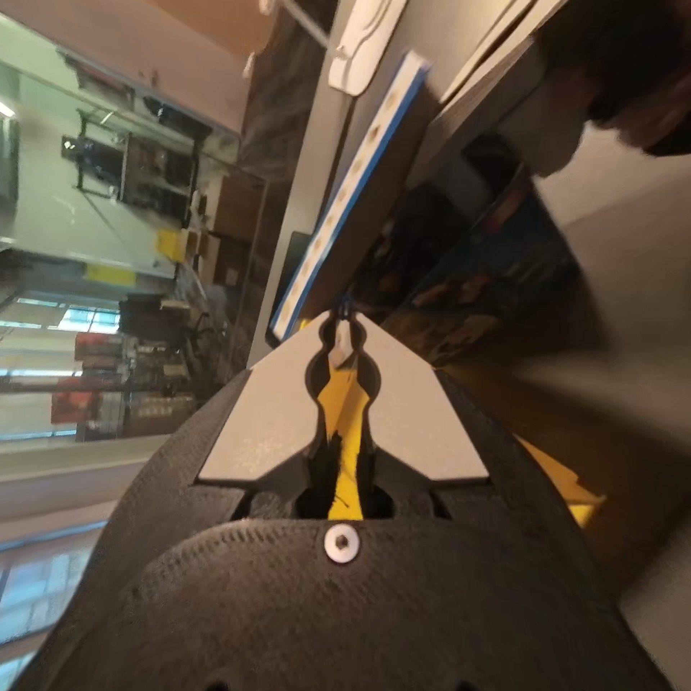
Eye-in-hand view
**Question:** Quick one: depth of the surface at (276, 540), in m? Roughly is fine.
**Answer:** Roughly 0.05 metres from the viewpoint.

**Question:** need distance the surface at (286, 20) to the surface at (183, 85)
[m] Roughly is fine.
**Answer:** Estimated: 1.26 metres.

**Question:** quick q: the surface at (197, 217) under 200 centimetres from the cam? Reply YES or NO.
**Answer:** NO

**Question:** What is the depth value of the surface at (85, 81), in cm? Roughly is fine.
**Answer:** Roughly 371 centimetres.

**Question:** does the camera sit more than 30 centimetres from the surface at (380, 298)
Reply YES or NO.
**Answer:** NO

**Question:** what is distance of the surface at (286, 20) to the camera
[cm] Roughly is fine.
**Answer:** It's about 261 centimetres away.

